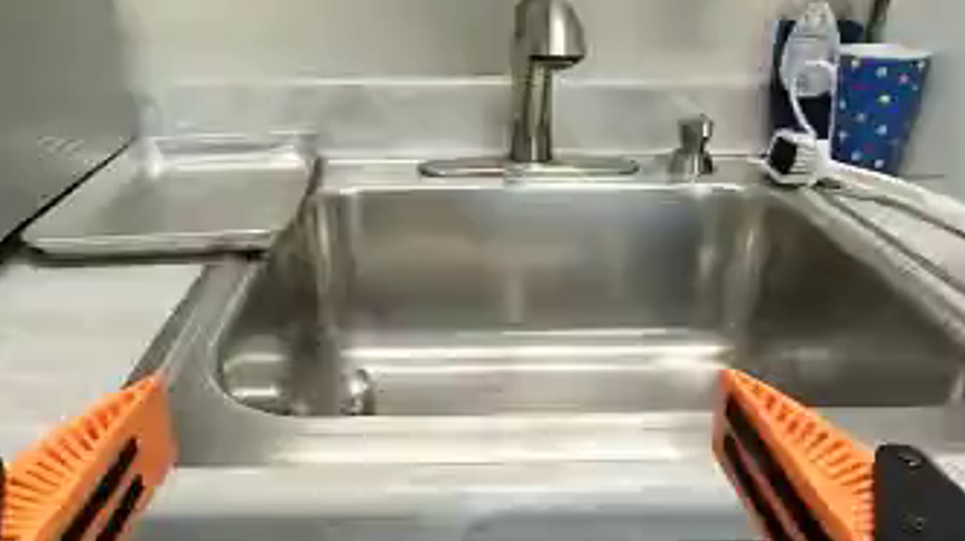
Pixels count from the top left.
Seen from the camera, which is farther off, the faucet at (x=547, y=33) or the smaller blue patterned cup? The smaller blue patterned cup
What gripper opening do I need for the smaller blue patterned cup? 8.3 centimetres
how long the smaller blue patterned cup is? 13.0 centimetres
